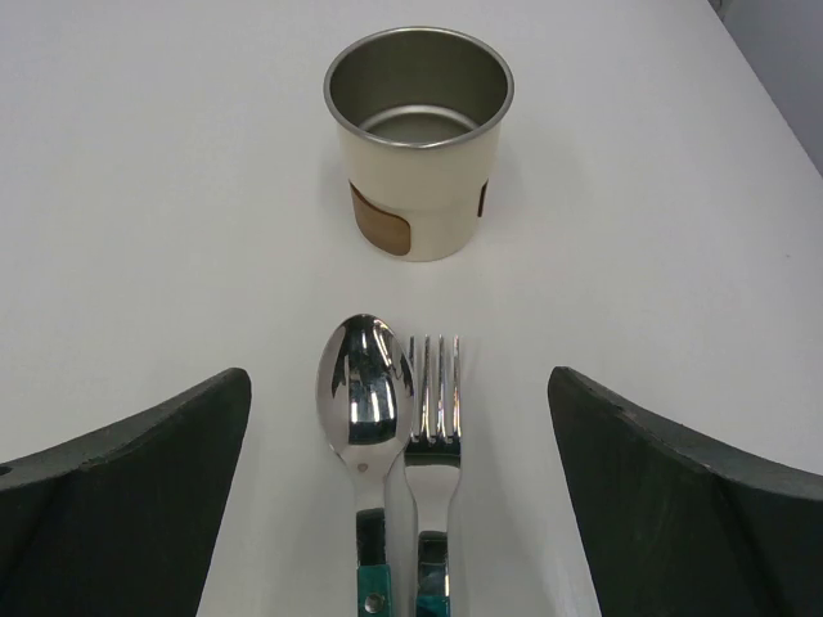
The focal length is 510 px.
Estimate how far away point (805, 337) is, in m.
0.238
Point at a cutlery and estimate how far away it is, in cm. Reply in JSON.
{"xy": [432, 450], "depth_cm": 21.2}
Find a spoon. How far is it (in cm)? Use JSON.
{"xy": [364, 373], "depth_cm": 21.1}
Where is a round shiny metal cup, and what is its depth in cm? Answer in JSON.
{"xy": [418, 97], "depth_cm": 25.0}
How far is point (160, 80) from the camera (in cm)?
34.7
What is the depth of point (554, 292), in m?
0.253
